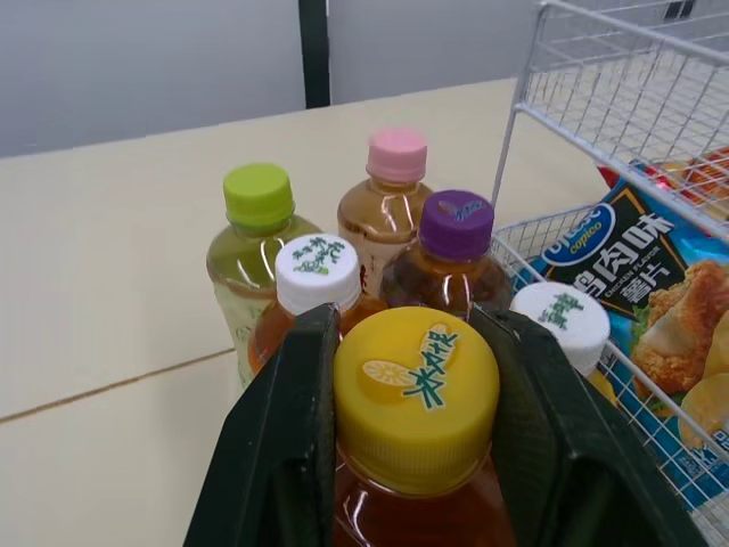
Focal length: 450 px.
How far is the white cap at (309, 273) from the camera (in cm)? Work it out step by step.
Actual span ≈ 2.8 cm
Opposite edges: (277, 277), (359, 269)
Span in pixels = √((359 − 277)² + (277 − 269)²) = 82 px
Distance = focal length × actual span / span in pixels = 450 × 2.8 / 82 = 15.4 cm
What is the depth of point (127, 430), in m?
0.274
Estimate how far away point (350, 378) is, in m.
0.081
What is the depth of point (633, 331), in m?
0.250
